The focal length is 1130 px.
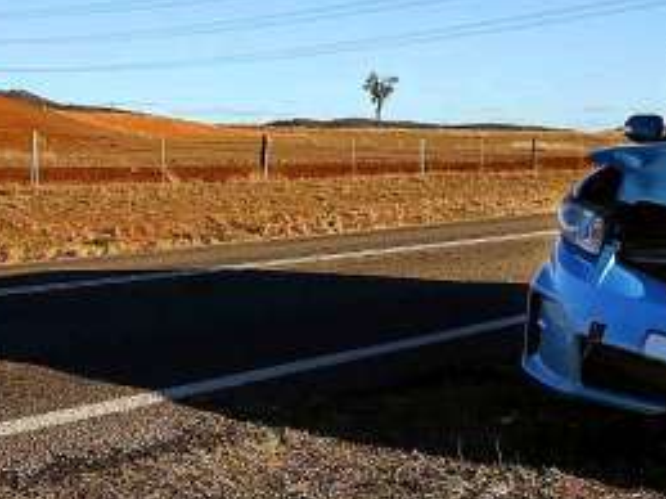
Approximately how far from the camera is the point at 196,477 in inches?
157

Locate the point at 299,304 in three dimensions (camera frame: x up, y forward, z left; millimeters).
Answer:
(-361, 7678, 205)

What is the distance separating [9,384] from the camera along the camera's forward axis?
18.4 feet

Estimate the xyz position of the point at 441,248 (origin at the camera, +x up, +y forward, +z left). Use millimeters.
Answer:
(11, 11319, -1082)

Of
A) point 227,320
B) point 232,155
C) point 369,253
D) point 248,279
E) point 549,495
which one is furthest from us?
point 232,155

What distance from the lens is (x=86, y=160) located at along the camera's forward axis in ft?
141

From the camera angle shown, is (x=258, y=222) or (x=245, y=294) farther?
(x=258, y=222)

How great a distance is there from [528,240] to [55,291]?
17.8 ft

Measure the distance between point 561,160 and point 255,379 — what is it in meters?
46.3

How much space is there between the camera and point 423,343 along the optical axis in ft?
20.8

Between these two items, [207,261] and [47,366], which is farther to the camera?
[207,261]

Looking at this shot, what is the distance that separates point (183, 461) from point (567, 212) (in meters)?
1.66

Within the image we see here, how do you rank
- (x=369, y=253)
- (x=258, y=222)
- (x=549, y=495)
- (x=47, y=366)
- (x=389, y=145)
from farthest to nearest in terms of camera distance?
(x=389, y=145) > (x=258, y=222) > (x=369, y=253) > (x=47, y=366) > (x=549, y=495)

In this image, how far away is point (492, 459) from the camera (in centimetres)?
412

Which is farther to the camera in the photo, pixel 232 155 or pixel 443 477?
pixel 232 155

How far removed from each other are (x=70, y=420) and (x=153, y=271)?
4883 millimetres

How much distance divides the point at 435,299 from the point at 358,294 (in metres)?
0.56

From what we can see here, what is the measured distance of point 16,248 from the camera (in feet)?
42.1

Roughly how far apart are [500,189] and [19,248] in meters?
16.3

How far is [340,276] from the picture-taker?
358 inches

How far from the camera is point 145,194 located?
25.5 m

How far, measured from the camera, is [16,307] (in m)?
7.86

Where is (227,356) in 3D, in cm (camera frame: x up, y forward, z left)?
(-54, 608, 53)
